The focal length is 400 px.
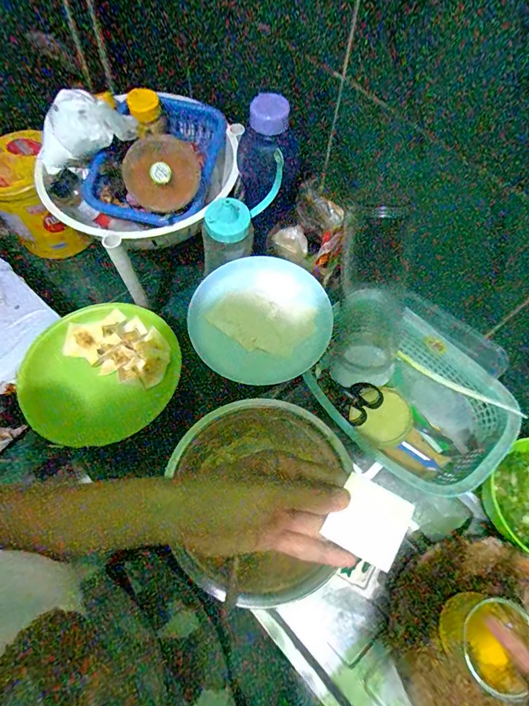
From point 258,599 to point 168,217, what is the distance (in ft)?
1.57

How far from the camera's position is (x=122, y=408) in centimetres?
51.2

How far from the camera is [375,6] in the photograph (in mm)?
390

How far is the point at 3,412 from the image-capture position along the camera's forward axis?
579 millimetres

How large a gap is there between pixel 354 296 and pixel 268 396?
0.19m

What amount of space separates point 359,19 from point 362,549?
485 mm

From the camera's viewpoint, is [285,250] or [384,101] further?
[285,250]

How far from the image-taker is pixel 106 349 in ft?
1.79

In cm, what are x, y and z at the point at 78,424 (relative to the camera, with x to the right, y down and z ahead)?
(-23.5, 9.1, 50.3)

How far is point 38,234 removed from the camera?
737mm

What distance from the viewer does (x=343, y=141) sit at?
485mm

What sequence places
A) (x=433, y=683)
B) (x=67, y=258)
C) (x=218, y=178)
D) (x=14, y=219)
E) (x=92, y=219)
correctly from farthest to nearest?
(x=67, y=258) → (x=14, y=219) → (x=218, y=178) → (x=92, y=219) → (x=433, y=683)

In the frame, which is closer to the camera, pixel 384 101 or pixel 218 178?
pixel 384 101

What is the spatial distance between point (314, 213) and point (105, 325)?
329mm

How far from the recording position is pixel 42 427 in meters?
0.50

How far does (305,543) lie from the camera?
27.9cm

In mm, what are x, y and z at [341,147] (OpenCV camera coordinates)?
(94, -253, 489)

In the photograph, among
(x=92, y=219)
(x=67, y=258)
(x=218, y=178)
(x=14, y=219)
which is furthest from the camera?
(x=67, y=258)

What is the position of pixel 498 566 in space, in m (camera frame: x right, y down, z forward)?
(0.269, 0.245, 0.457)

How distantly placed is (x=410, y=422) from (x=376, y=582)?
0.652 ft

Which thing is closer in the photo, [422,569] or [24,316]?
[422,569]

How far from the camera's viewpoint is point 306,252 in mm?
568

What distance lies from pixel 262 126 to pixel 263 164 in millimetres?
42
